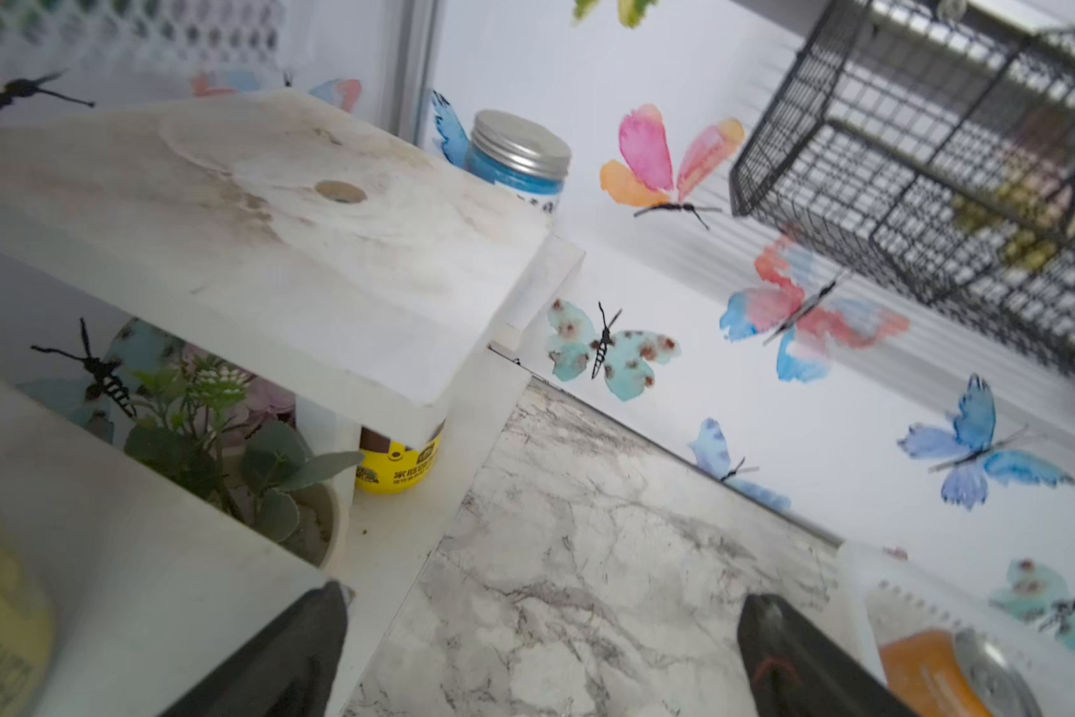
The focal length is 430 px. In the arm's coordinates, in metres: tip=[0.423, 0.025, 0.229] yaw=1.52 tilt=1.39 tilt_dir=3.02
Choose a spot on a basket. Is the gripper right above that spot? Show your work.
Basket: pixel (944, 153)
Where the gripper would land: below the picture
Offset right in the picture ≈ 0.259 m
Offset up in the picture ≈ 0.284 m
Picture right, in the arm's axes = (cos(yaw), sin(yaw)) = (cos(1.52), sin(1.52)) = (0.051, 0.999)
Picture up, in the arm's axes = (-sin(yaw), cos(yaw)) = (-0.999, 0.051)
Move = offset right × picture right + offset up × picture up = 0.259 × (0.051, 0.999) + 0.284 × (-0.999, 0.051) = (-0.271, 0.273) m
Target = tip + move = (0.423, 0.025) + (-0.271, 0.273) = (0.152, 0.298) m
Length of the move = √((-0.271)² + 0.273²) = 0.385 m
Lined up (within 0.02 m)? 0.385 ≥ 0.02, so no
